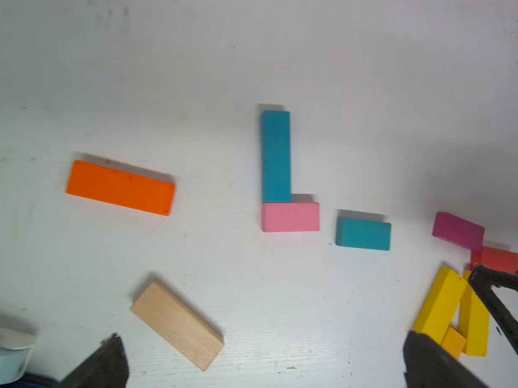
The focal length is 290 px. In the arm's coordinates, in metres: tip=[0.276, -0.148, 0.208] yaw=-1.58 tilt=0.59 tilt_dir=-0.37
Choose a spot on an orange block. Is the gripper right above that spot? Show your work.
Orange block: at (100, 183)
Where the gripper would land: (224, 258)
Gap right in the picture ≈ -0.113 m
Gap up in the picture ≈ 0.068 m
Picture right, in the arm's axes = (cos(yaw), sin(yaw)) = (cos(-1.58), sin(-1.58)) = (-0.009, -1.000)
Picture up, in the arm's axes = (-sin(yaw), cos(yaw)) = (1.000, -0.009)
Move = gap right × picture right + gap up × picture up = -0.113 × (-0.009, -1.000) + 0.068 × (1.000, -0.009) = (0.069, 0.112) m
New position = tip + move = (0.276, -0.148) + (0.069, 0.112) = (0.345, -0.036) m
Length of the move = √(0.069² + 0.112²) = 0.132 m
Lined up (within 0.02 m)? 0.132 ≥ 0.02, so no
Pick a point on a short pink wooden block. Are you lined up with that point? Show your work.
Short pink wooden block: at (286, 217)
Where the gripper would land: (224, 258)
Gap right in the picture ≈ 0.061 m
Gap up in the picture ≈ 0.039 m
Picture right, in the arm's axes = (cos(yaw), sin(yaw)) = (cos(-1.58), sin(-1.58)) = (-0.009, -1.000)
Picture up, in the arm's axes = (-sin(yaw), cos(yaw)) = (1.000, -0.009)
Move = gap right × picture right + gap up × picture up = 0.061 × (-0.009, -1.000) + 0.039 × (1.000, -0.009) = (0.038, -0.061) m
New position = tip + move = (0.276, -0.148) + (0.038, -0.061) = (0.314, -0.209) m
Length of the move = √(0.038² + (-0.061)²) = 0.072 m
Lined up (within 0.02 m)? 0.072 ≥ 0.02, so no
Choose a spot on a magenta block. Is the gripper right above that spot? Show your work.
Magenta block: at (453, 229)
Where the gripper would land: (224, 258)
Gap right in the picture ≈ 0.267 m
Gap up in the picture ≈ 0.023 m
Picture right, in the arm's axes = (cos(yaw), sin(yaw)) = (cos(-1.58), sin(-1.58)) = (-0.009, -1.000)
Picture up, in the arm's axes = (-sin(yaw), cos(yaw)) = (1.000, -0.009)
Move = gap right × picture right + gap up × picture up = 0.267 × (-0.009, -1.000) + 0.023 × (1.000, -0.009) = (0.021, -0.267) m
New position = tip + move = (0.276, -0.148) + (0.021, -0.267) = (0.297, -0.415) m
Length of the move = √(0.021² + (-0.267)²) = 0.268 m
Lined up (within 0.02 m)? 0.268 ≥ 0.02, so no
